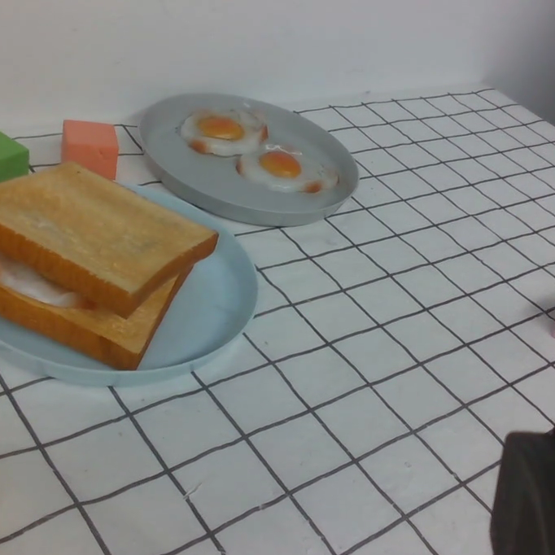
the egg at column 225, row 133 tip-to-tip length	80 mm.
distant one of the plate at column 197, row 176, the toast at column 99, row 238	The plate.
camera depth of the egg at column 225, row 133	644 mm.
